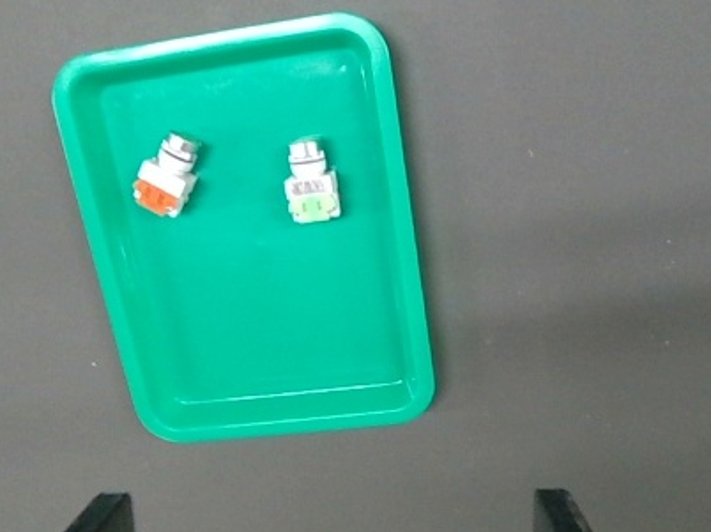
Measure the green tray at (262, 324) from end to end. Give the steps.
True span ≈ 33.0 cm
Endpoints: (214, 35), (274, 433)
Apparent span = √((274 - 214)² + (433 - 35)²) = 402 px
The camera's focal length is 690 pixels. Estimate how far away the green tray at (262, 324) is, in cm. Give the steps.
Distance = focal length · true span / apparent span = 690 · 33.0 / 402 = 56.6 cm
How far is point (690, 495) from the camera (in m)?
0.607
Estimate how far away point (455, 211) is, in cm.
55.2
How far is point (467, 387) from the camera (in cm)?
59.6
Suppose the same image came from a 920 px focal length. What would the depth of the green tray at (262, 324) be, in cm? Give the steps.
Distance = focal length · true span / apparent span = 920 · 33.0 / 402 = 75.5 cm
